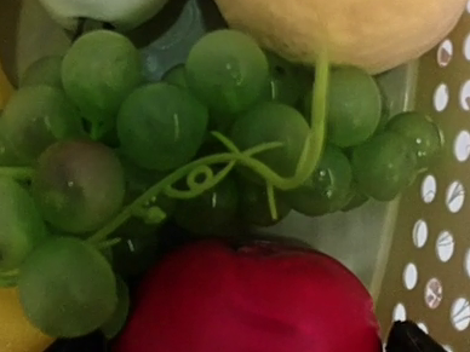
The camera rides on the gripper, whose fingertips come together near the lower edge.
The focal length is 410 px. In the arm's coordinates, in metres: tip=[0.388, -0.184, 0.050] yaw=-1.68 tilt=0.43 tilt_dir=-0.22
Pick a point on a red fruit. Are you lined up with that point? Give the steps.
Red fruit: pixel (251, 338)
Going straight down, the gripper lands at: (244, 344)
Offset right in the image ≈ 0.001 m
Offset up in the image ≈ 0.013 m
Image right, in the arm's axes = (cos(yaw), sin(yaw)) = (cos(-1.68), sin(-1.68)) = (-0.109, -0.994)
Image up, in the arm's axes = (-sin(yaw), cos(yaw)) = (0.994, -0.109)
Move = offset right × image right + offset up × image up = 0.001 × (-0.109, -0.994) + 0.013 × (0.994, -0.109) = (0.013, -0.002) m
New position = tip + move = (0.388, -0.184) + (0.013, -0.002) = (0.401, -0.186) m
Length of the move = √(0.013² + (-0.002)²) = 0.013 m
Lined up (within 0.02 m)? 0.013 < 0.02, so yes
